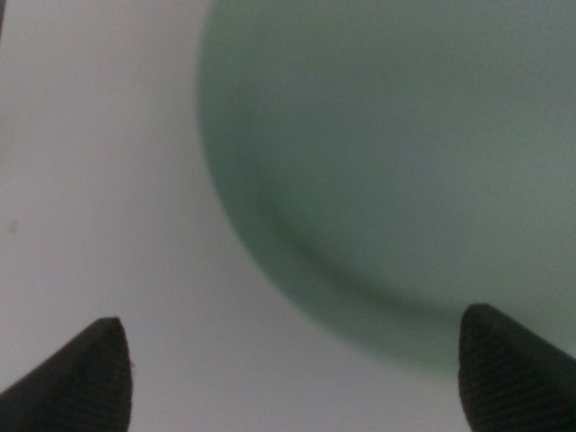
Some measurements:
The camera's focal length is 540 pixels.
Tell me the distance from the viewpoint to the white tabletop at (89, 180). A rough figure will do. 8 inches
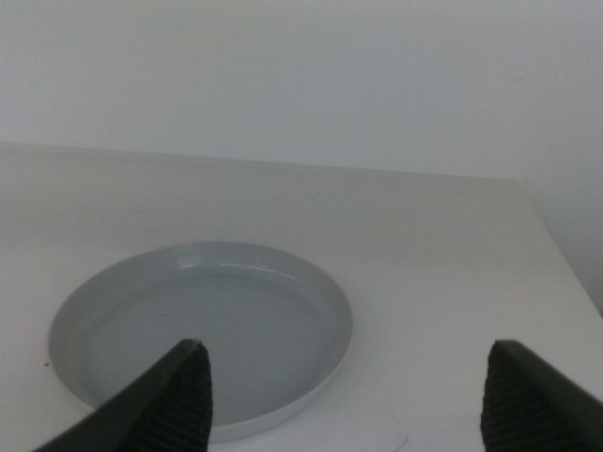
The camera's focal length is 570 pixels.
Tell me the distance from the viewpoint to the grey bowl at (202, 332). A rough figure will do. 15 inches
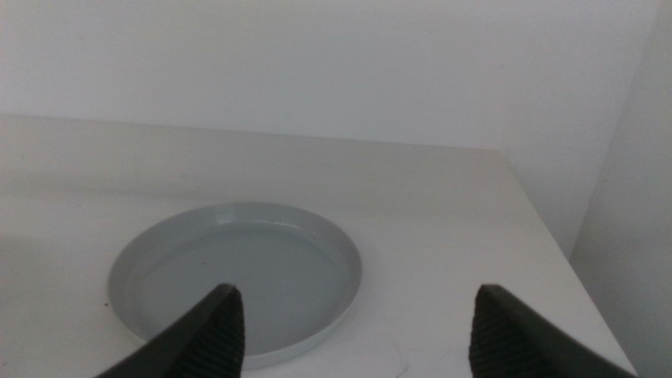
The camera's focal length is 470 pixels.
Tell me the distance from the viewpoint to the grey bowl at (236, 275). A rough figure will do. 15 inches
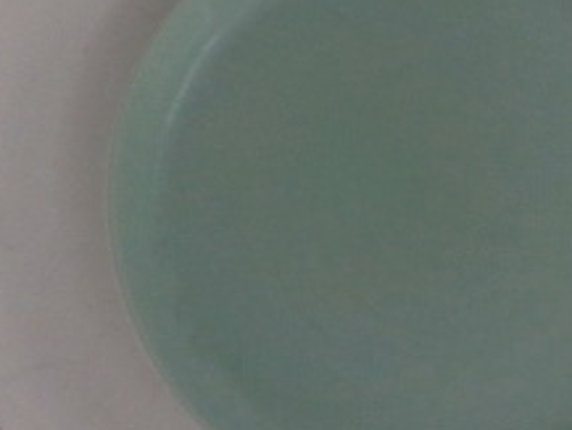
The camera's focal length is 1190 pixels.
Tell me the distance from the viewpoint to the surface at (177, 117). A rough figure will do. 14 inches
